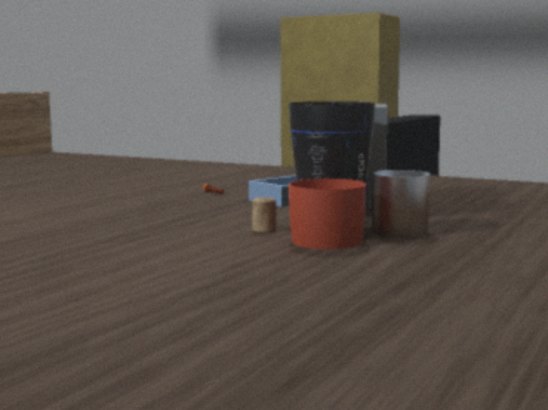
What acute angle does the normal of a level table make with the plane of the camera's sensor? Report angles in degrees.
10
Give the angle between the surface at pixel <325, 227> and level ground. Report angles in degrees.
86
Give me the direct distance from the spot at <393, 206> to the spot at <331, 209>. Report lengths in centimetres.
6.5
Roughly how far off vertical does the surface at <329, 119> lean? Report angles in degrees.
4
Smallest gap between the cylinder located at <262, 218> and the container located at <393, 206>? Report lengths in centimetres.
7.9
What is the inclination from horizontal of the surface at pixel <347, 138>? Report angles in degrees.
84
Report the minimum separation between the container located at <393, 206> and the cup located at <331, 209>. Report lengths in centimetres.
1.6
